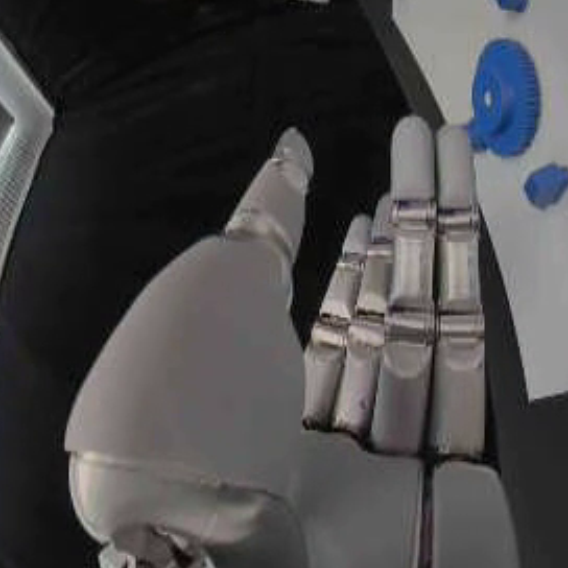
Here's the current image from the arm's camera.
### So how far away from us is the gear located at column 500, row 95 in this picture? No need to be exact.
5 in.

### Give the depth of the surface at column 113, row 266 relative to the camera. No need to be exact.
36 in.

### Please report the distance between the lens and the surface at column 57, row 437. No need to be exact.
29 in.

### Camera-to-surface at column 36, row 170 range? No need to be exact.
51 in.

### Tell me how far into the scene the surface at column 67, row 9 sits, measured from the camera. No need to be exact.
38 in.

